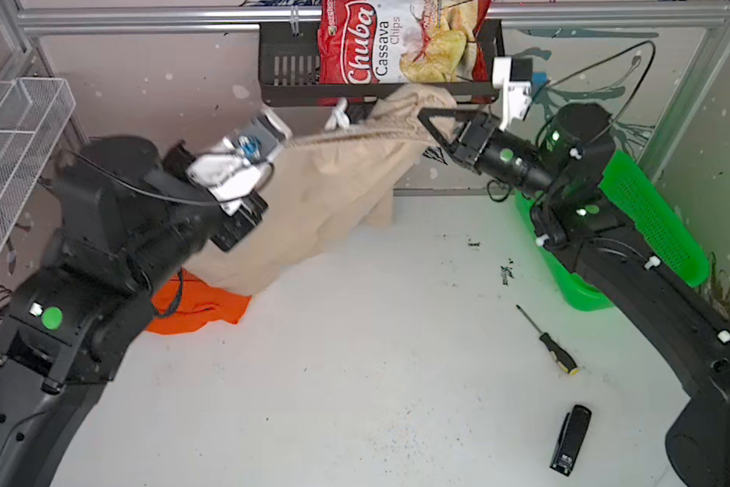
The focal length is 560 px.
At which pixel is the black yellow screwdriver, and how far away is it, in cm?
(563, 361), 95.9 cm
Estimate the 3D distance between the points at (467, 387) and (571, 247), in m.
0.416
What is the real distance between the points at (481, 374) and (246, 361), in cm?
41.1
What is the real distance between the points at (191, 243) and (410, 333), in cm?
61.3
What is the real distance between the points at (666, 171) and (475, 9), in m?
0.621
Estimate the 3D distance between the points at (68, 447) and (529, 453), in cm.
64.8
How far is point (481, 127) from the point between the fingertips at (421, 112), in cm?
9.8
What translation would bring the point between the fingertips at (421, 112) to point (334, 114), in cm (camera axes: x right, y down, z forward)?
-11.2, 1.7, -6.6
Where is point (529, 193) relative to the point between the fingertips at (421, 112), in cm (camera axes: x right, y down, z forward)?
12.0, 10.9, -5.7
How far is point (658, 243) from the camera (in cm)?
108.4
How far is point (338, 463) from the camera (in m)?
0.862
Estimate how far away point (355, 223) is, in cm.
99.3
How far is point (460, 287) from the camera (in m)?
1.080
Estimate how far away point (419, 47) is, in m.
0.889
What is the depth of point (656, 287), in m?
0.535
